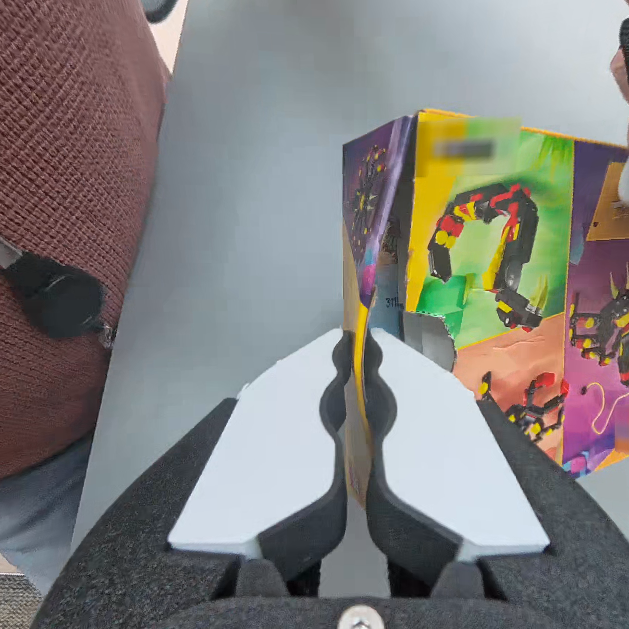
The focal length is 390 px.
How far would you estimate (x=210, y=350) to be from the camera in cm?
23.1

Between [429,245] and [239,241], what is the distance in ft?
0.511

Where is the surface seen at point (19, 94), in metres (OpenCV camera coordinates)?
(-0.104, -0.077, 0.166)

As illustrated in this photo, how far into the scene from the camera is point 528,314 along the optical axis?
5.20 inches

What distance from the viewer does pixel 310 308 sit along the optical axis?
0.239m

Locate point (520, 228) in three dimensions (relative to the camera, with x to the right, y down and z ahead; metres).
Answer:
(0.069, -0.028, 0.126)

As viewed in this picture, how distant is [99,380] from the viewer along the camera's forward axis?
250 millimetres

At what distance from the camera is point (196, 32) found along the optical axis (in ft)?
0.970

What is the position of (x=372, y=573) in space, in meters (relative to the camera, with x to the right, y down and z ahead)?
(0.032, 0.142, 0.193)

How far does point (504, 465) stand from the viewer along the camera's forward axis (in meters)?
0.070

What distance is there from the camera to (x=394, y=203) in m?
0.124

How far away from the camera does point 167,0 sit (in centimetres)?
44.7

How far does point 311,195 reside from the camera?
0.262 metres
